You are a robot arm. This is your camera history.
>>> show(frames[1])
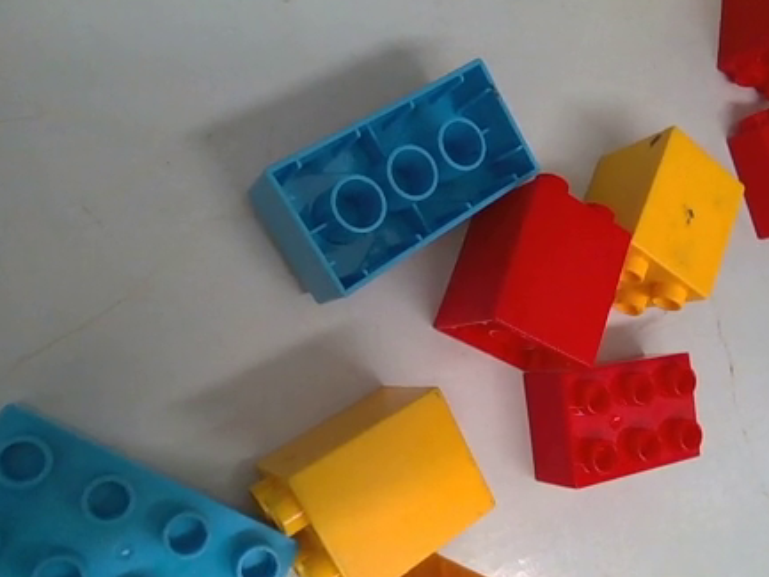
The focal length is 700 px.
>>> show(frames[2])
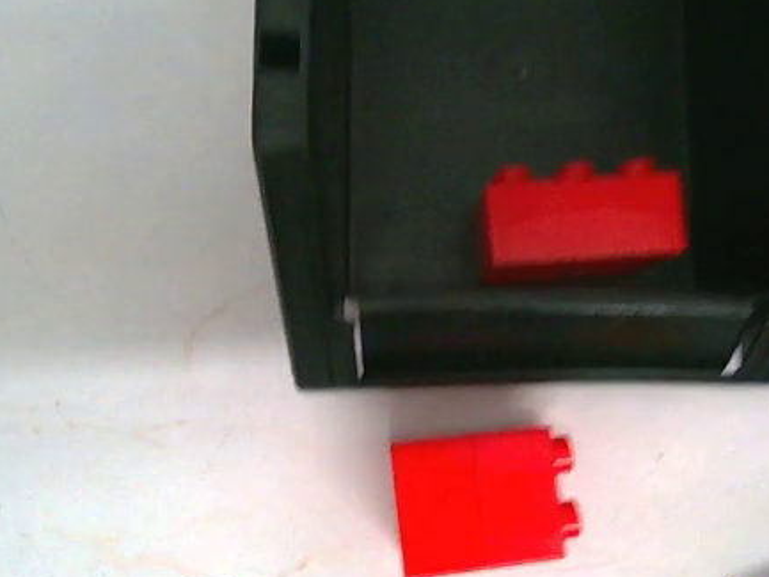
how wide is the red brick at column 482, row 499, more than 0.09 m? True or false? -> false
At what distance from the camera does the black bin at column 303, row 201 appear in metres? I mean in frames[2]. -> About 0.123 m from the camera.
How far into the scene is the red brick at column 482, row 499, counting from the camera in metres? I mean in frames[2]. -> Depth: 0.161 m.
